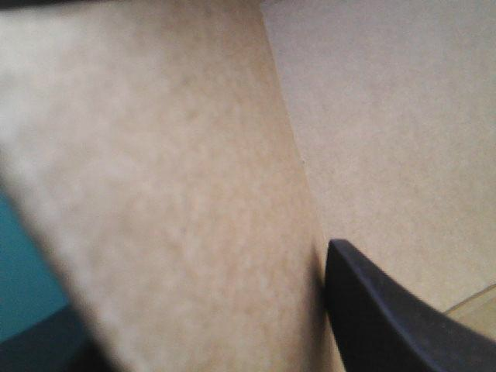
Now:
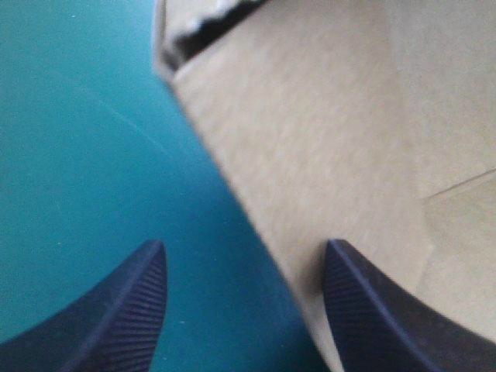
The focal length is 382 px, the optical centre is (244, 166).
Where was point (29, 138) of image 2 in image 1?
out of view
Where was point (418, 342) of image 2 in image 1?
on the gripper
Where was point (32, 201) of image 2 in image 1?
out of view
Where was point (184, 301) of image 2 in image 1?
out of view
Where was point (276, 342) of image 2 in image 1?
out of view
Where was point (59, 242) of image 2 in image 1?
out of view
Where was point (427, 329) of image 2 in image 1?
on the gripper
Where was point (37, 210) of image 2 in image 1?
out of view
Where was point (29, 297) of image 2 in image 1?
out of view
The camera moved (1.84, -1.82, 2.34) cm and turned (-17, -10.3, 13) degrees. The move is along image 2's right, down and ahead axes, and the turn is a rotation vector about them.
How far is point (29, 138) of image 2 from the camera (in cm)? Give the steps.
In image 1: out of view, so can't triangulate
Depth ≈ 26.3 cm
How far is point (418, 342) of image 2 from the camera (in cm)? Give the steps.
In image 1: it moves with the camera, so can't triangulate
Depth ≈ 6.7 cm
